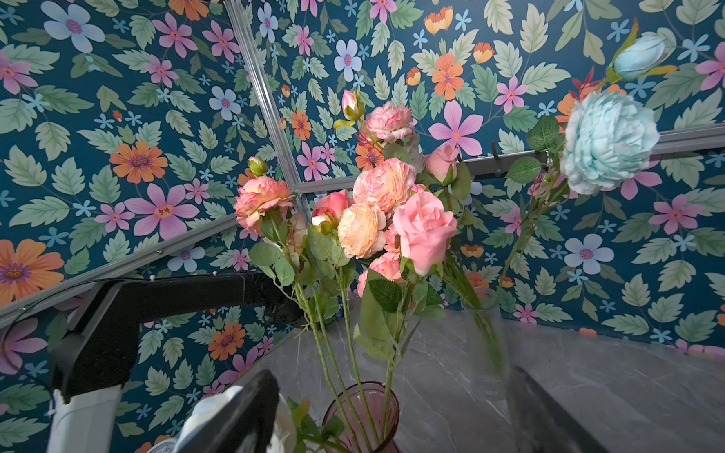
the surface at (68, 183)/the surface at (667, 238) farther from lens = surface at (68, 183)
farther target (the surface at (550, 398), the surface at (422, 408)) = surface at (422, 408)
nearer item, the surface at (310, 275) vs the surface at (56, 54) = surface at (310, 275)
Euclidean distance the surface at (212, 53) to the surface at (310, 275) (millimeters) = 752
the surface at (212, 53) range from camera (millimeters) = 817
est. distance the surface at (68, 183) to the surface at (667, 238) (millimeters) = 1179
